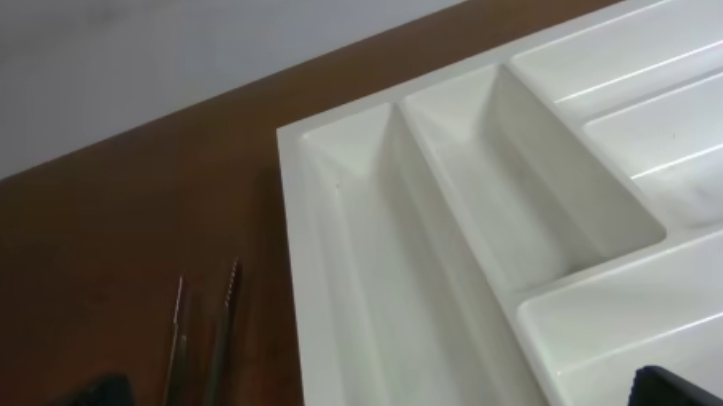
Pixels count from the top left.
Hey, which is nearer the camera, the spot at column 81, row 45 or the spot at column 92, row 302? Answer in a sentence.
It looks like the spot at column 92, row 302 is nearer.

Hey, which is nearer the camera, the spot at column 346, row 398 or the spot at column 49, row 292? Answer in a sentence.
It looks like the spot at column 346, row 398 is nearer.

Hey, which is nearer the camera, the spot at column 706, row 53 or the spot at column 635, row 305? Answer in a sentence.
It looks like the spot at column 635, row 305 is nearer.

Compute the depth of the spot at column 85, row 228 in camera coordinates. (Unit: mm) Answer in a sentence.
That's 477 mm.

